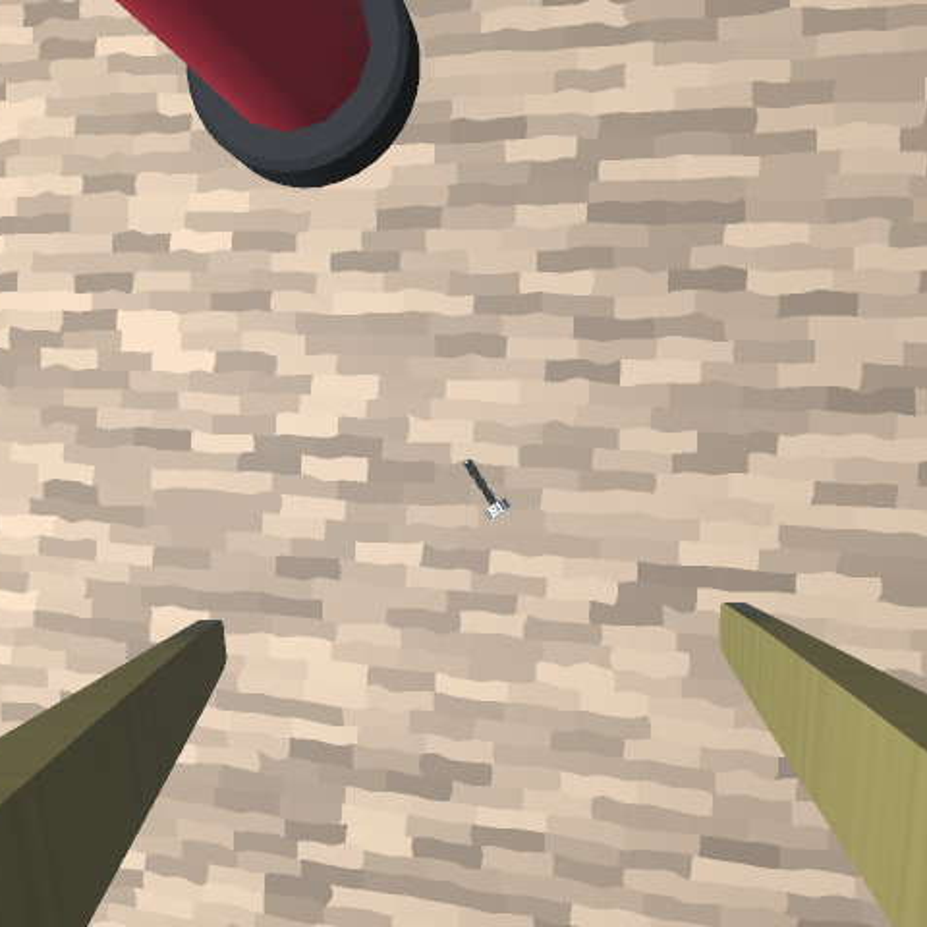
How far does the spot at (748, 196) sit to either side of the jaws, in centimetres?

10.1 cm to the right

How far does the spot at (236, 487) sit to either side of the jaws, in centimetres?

9.6 cm to the left

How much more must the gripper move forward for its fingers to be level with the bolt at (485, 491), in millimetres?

approx. 130 mm

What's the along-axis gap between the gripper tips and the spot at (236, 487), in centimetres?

approx. 15.6 cm

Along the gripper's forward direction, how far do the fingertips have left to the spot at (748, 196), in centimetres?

approx. 13.7 cm

